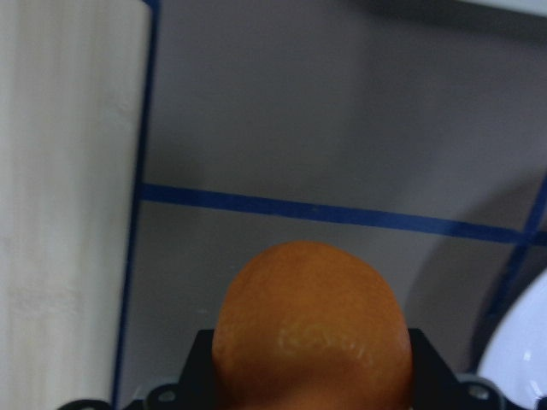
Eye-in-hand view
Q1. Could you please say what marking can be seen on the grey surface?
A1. Dark blue lines

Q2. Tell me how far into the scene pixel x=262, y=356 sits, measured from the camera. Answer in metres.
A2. 0.124

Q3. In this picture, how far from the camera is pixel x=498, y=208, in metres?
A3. 0.237

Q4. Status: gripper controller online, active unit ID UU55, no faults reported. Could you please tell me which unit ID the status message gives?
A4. The active unit ID is UU55.

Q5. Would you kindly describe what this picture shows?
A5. A rounded orange object sits at the gripper's dark fingers above a grey surface with blue lines, with a pale wood-like board on the left and part of a white object on the right.

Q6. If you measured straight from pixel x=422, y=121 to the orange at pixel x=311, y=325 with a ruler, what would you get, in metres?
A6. 0.140

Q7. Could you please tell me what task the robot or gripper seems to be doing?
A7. Holding or moving a round object

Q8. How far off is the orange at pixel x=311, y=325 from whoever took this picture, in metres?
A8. 0.125

